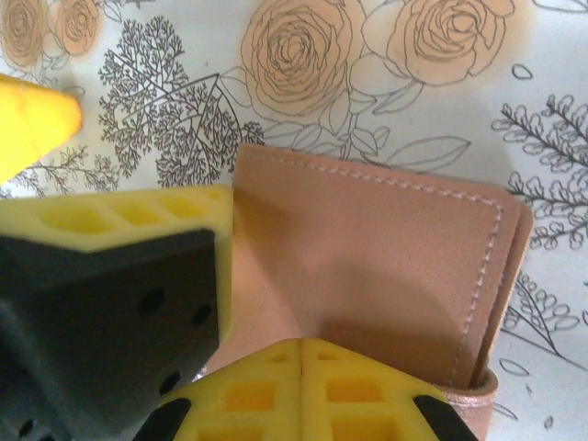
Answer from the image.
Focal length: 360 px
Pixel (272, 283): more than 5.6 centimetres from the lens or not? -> Yep.
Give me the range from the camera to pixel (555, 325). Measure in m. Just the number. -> 0.083
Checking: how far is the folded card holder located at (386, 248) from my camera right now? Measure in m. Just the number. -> 0.093
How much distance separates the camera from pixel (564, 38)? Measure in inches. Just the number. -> 3.0
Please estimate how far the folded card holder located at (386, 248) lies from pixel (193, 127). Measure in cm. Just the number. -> 7.9
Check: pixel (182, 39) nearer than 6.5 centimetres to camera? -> Nope.
